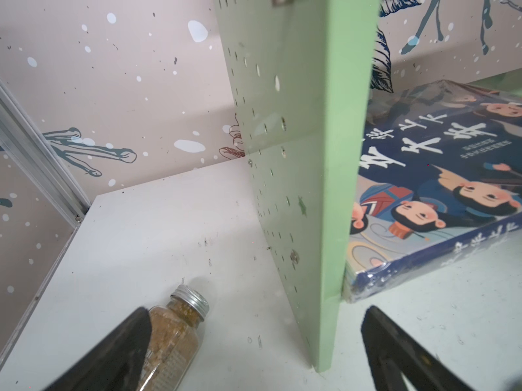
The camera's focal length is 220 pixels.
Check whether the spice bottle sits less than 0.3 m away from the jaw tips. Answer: Yes
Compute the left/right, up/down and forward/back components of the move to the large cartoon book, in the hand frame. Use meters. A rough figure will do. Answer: 0.14 to the right, then 0.04 up, then 0.08 forward
